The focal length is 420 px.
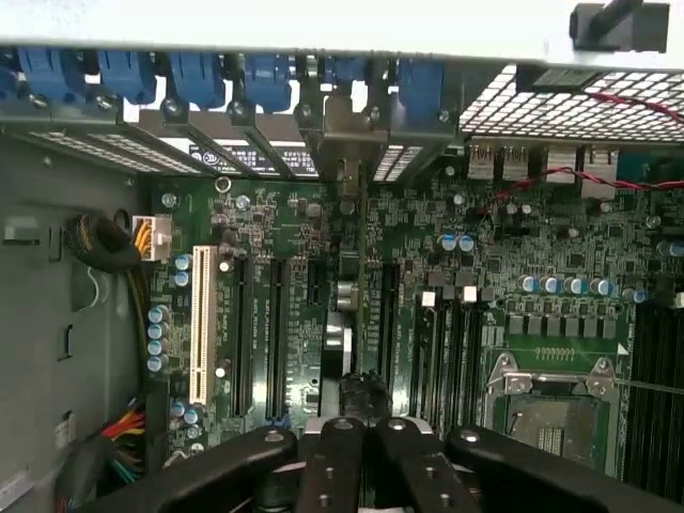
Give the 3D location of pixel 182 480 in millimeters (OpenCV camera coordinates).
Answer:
(-31, 43, 82)

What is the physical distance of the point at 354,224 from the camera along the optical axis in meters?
0.235

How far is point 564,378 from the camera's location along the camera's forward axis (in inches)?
9.05

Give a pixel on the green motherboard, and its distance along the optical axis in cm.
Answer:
(534, 246), 23.4 cm

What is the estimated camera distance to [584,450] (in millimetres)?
237

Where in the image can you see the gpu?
(340, 321)

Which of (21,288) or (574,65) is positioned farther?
(21,288)

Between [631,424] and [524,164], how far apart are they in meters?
0.160

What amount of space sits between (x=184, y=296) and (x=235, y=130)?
0.129 metres

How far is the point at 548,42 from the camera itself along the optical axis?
0.084 metres

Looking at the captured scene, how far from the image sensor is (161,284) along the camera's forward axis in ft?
0.777

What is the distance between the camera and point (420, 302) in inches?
8.76

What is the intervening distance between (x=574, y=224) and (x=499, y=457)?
183 millimetres

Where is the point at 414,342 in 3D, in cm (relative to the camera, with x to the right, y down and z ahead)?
(4.1, 4.5, 23.6)

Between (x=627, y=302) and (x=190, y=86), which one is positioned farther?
(x=627, y=302)

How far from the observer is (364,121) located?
0.415ft

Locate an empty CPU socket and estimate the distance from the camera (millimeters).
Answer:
[550, 410], 235 millimeters

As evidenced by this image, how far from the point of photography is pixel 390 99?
124mm

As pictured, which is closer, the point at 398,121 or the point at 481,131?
the point at 398,121

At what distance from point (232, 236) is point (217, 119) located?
110 millimetres
